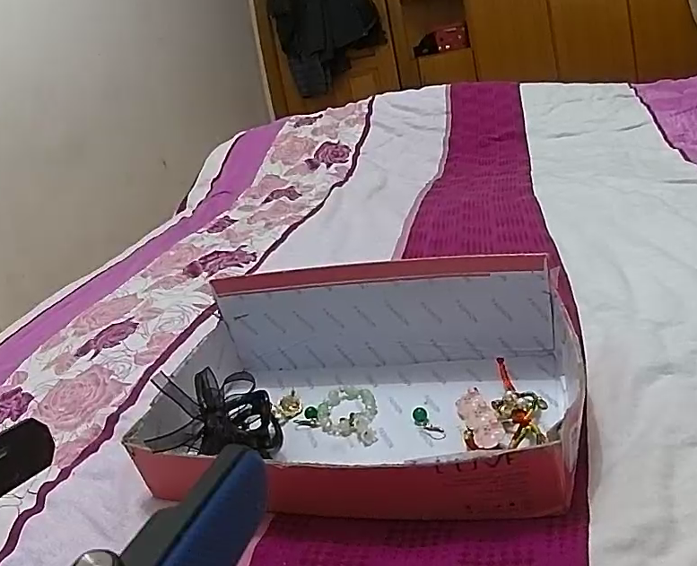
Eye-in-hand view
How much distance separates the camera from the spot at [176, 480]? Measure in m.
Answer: 0.32
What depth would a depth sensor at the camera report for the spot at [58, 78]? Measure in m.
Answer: 1.85
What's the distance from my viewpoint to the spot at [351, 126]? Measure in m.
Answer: 1.32
